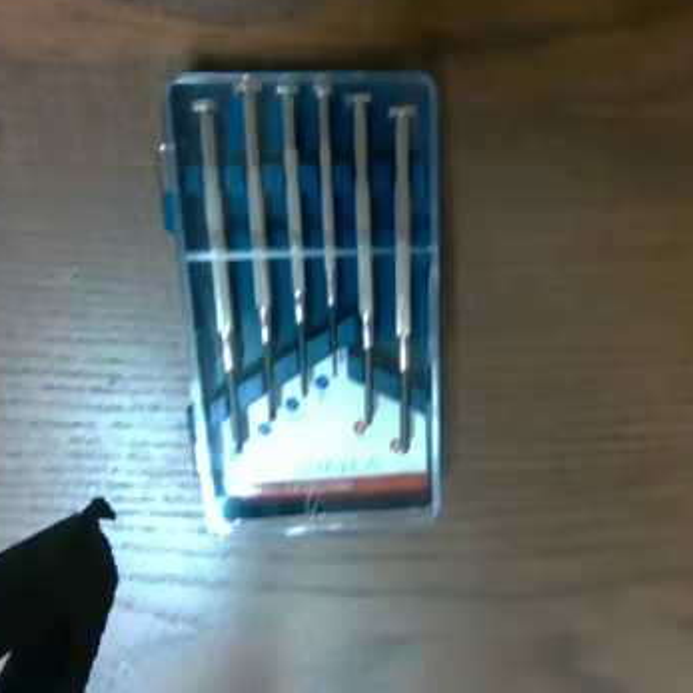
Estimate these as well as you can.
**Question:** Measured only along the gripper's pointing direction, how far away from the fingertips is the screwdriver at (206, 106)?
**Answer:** approximately 10.3 centimeters

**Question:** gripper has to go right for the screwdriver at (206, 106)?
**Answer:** nope

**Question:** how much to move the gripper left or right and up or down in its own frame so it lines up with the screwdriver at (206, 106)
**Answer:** 5.5 centimeters left / 5.4 centimeters up

